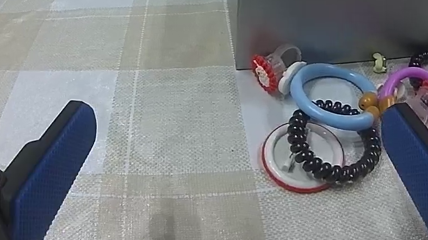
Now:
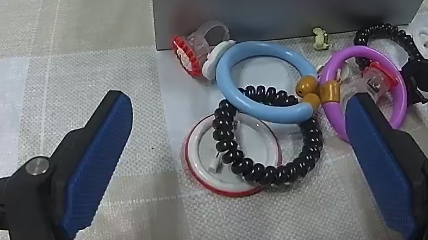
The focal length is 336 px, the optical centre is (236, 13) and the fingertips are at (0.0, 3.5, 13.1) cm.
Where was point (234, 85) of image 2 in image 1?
[307, 97]
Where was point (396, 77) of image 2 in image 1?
out of view
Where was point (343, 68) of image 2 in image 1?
[399, 87]
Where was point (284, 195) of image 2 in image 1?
[347, 193]
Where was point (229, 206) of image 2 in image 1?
[299, 200]
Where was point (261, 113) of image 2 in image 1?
[330, 120]
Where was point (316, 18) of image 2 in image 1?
[375, 43]
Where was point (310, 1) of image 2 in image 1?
[369, 26]
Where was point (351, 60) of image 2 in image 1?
[405, 80]
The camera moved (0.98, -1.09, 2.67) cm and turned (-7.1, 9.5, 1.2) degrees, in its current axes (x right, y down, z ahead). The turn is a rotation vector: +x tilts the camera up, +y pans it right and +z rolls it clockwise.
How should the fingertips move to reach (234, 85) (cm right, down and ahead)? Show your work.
In image 1: (307, 97)
Lens distortion: small
With the camera's turn undone = (307, 97) rotated by (7.1, -9.5, -1.2) degrees = (251, 52)
Disparity in y = 52 - 85 = -33 px
Pixels from centre = 52 - 13 = 39 px
Depth = (focal length * move down - pixels from centre * move ahead) / disparity = (336 * (-1.09) - 39 * 2.67) / (-33) = (-366.24 - 104.13) / (-33) = -470.37 / (-33) = 14.3 cm
Right of the camera = (x - centre x) * depth / focal length = (234 - 236) * 14.3 / 336 = -0.1 cm
Down from the camera = (y - centre y) * depth / focal length = (85 - 13) * 14.3 / 336 = 3.1 cm
From the fingertips = (right, down, depth) - fingertips = (-0.1, 3.1, 14.3) - (0.0, 3.5, 13.1) = (-0.1, -0.4, 1.2) cm
Between the fingers? maybe
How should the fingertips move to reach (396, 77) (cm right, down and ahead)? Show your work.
In image 1: out of view, so can't triangulate
Depth: about 15.9 cm
Right of the camera: about 8.3 cm
Down from the camera: about 3.3 cm
From the fingertips = (right, down, depth) - fingertips = (8.3, 3.3, 15.9) - (0.0, 3.5, 13.1) = (8.3, -0.2, 2.8) cm
Between the fingers? no
